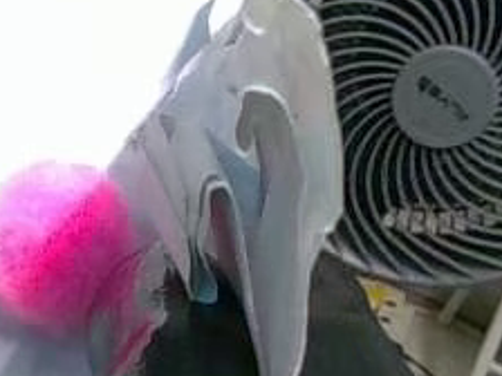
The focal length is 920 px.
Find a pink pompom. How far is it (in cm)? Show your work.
Location: (48, 247)
Edge pixels: (8, 181), (97, 313)
Apparent span = √((97 − 8)² + (313 − 181)²) = 159 px
True span ≈ 2.0 cm
Distance from the camera = focal length × true span ÷ apparent span = 920 × 2.0 ÷ 159 = 11.6 cm
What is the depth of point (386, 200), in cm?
57.1
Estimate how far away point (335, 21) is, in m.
0.539
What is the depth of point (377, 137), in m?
0.560
